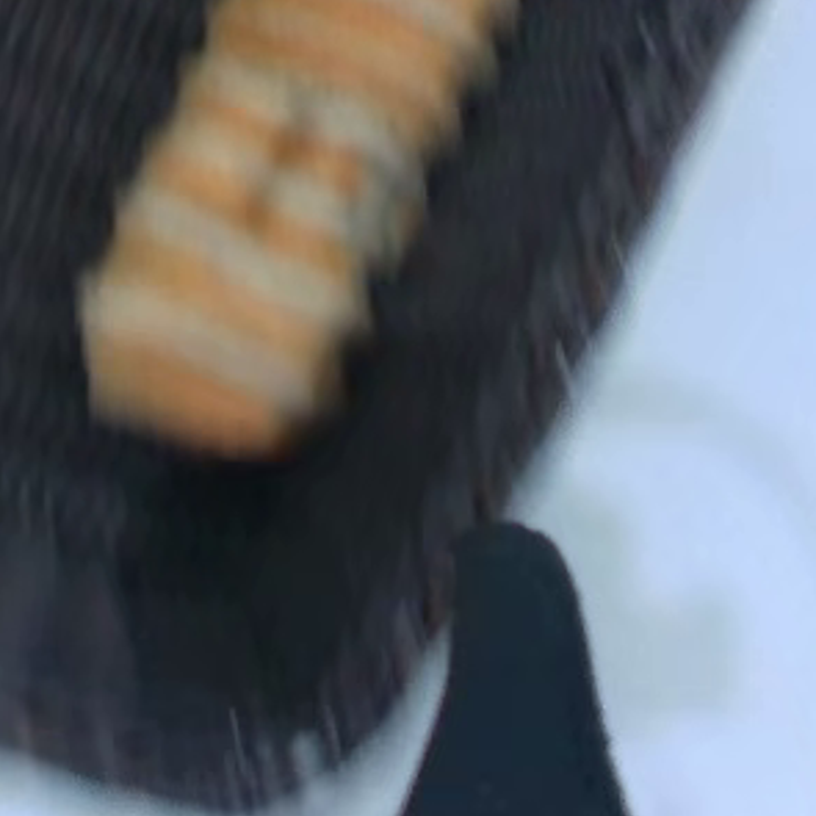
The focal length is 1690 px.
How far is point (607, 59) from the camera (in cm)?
33.7
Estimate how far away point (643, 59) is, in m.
0.32
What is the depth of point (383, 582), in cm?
32.1
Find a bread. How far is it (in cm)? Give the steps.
Location: (302, 131)
Endpoints: (183, 80), (425, 196)
Size in pixels = sqrt((425 - 183)**2 + (196 - 80)**2) = 268 px
True size ~ 6.2 cm
Depth = focal length * true size / size in pixels = 1690 * 6.2 / 268 = 39.1 cm
